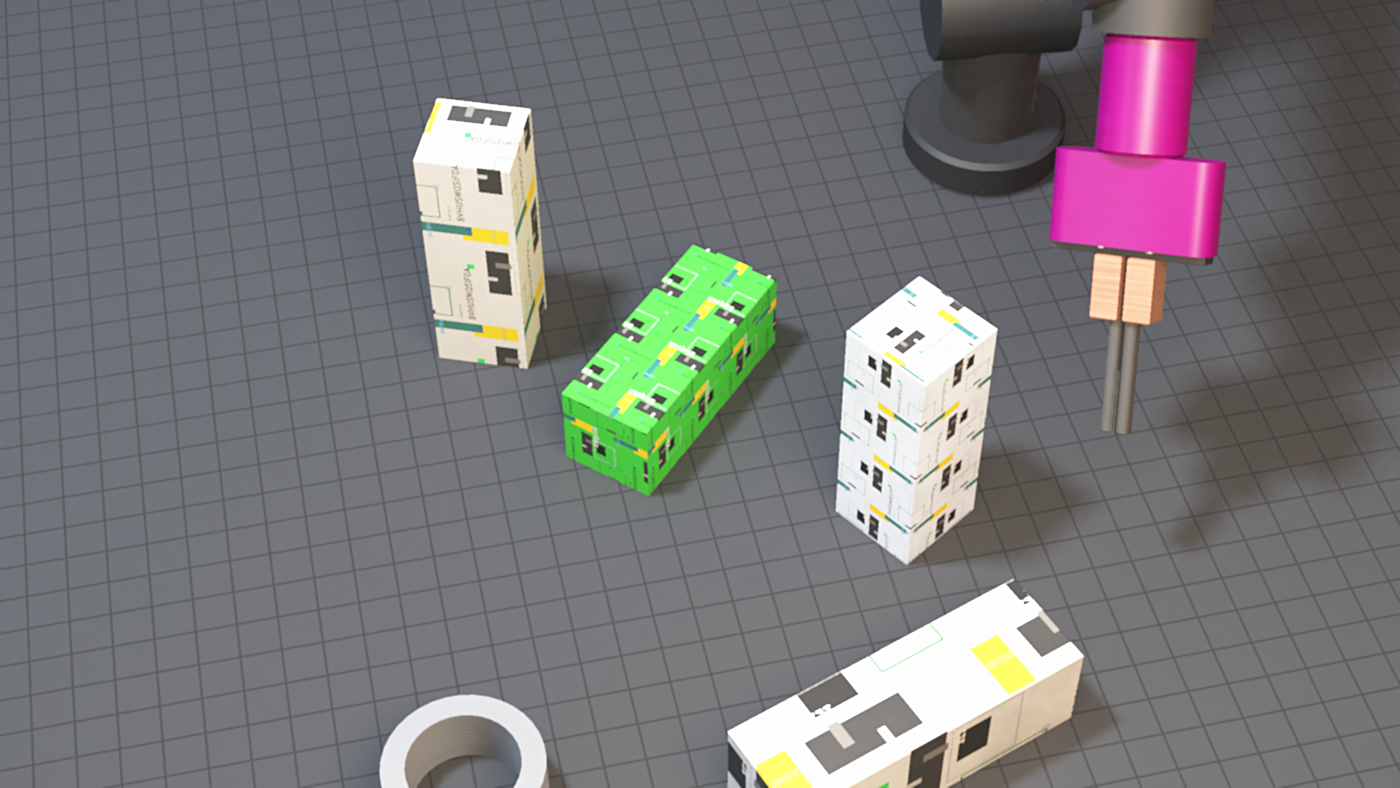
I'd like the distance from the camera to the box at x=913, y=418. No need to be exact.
1.5 m
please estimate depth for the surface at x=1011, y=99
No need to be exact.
1.9 m
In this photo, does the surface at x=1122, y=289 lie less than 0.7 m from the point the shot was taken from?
No
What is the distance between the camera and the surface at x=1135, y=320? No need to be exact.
1.5 m
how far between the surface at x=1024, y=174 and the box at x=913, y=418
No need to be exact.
0.4 m
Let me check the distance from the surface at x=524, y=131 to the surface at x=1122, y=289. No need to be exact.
0.4 m
